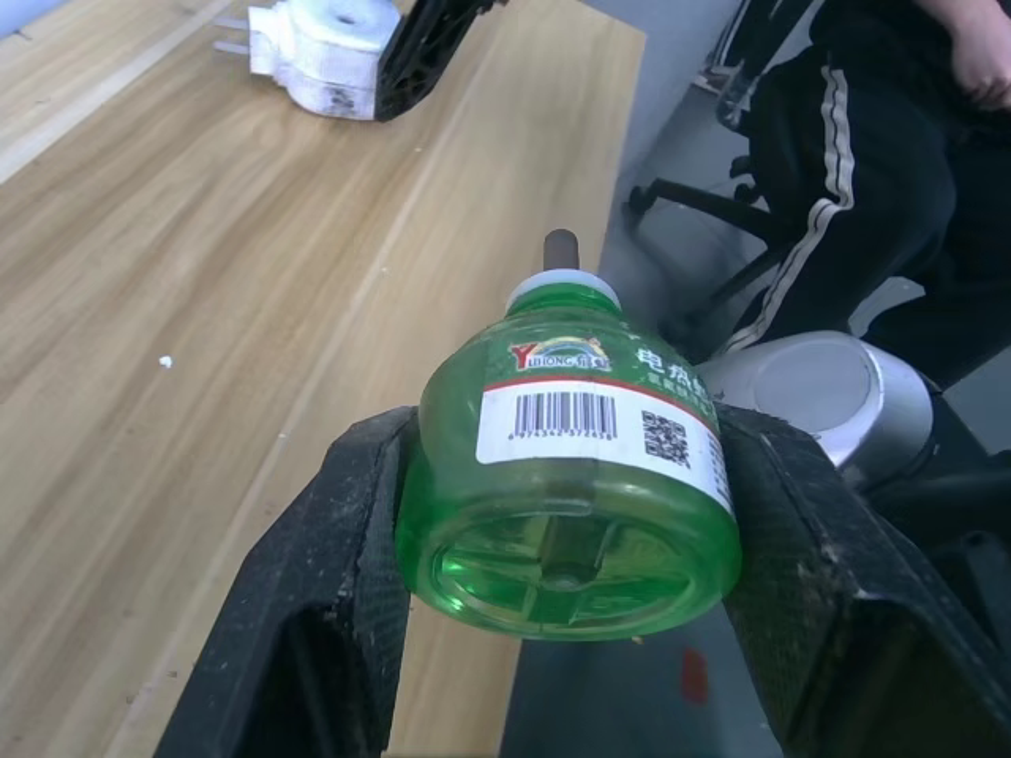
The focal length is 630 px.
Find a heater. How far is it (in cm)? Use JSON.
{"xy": [323, 57], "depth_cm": 28.6}
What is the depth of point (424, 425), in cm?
8.1
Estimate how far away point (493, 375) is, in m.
0.078
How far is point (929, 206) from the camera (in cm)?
83.4
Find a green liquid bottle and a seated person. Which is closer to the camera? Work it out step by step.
Green liquid bottle: pixel (575, 474), depth ≈ 6.5 cm
Seated person: pixel (885, 142), depth ≈ 85.0 cm
Depths: 6.5 < 85.0
Closer to the camera: green liquid bottle
